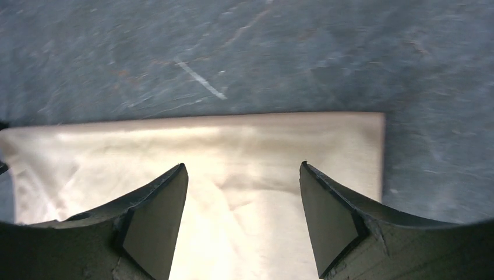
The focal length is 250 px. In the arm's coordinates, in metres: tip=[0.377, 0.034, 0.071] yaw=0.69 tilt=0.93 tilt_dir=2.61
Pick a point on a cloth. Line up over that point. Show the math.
Cloth: pixel (79, 164)
Spot straight below the gripper: (276, 159)
Error right in the image ≈ -0.260 m
Error up in the image ≈ -0.019 m
Image right, in the arm's axes = (cos(yaw), sin(yaw)) = (cos(0.69), sin(0.69)) = (0.771, 0.637)
Image up, in the arm's axes = (-sin(yaw), cos(yaw)) = (-0.637, 0.771)
Move = error right * image right + error up * image up = -0.260 * (0.771, 0.637) + (-0.019) * (-0.637, 0.771) = (-0.188, -0.180) m
New position = tip + move = (0.377, 0.034) + (-0.188, -0.180) = (0.189, -0.146) m
Distance to move = sqrt((-0.188)^2 + (-0.180)^2) = 0.260 m
Already lined up (within 0.02 m)? 0.260 >= 0.02, so no
